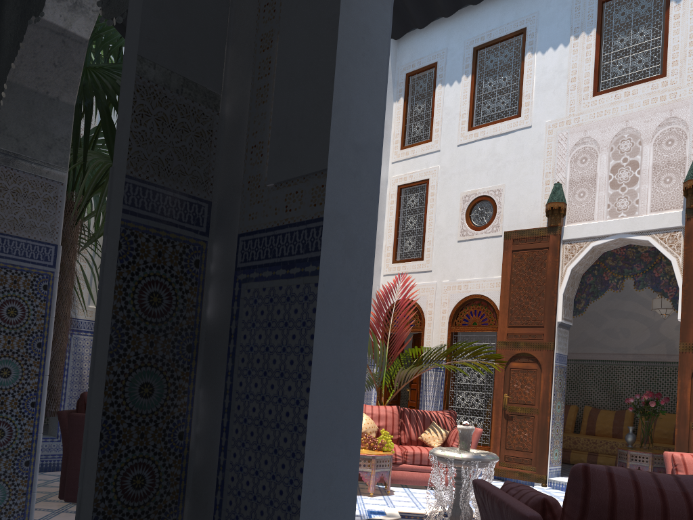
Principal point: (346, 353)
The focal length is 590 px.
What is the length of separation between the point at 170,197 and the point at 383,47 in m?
0.66

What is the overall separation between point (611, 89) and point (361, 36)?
540 centimetres

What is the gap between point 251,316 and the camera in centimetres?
145

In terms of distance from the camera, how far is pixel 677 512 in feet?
4.80

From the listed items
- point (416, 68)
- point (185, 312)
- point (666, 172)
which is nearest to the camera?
point (185, 312)

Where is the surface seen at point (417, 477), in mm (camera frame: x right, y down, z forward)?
(611, 1065, 5121)

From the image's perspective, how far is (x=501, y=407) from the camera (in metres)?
5.93

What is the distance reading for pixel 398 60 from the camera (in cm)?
746

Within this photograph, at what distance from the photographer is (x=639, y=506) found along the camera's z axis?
1.46 metres

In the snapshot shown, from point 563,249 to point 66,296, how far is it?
444 centimetres

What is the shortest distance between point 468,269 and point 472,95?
6.54ft

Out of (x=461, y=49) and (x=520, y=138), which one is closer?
(x=520, y=138)

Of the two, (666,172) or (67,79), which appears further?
(666,172)

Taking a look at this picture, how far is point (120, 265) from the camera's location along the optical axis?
1.43 metres

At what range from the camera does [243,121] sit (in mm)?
1570

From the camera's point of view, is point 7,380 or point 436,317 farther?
point 436,317

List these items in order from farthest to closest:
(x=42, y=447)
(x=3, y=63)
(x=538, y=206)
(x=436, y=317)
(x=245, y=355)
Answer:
1. (x=436, y=317)
2. (x=538, y=206)
3. (x=42, y=447)
4. (x=3, y=63)
5. (x=245, y=355)

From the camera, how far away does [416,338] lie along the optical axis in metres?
7.01

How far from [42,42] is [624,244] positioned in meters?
5.04

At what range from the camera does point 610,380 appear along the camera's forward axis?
24.8 feet

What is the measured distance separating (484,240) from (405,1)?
4.50 m

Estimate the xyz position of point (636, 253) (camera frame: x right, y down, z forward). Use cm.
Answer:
(271, -93, 553)

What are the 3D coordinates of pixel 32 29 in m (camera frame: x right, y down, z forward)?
(-1.16, -1.20, 2.19)
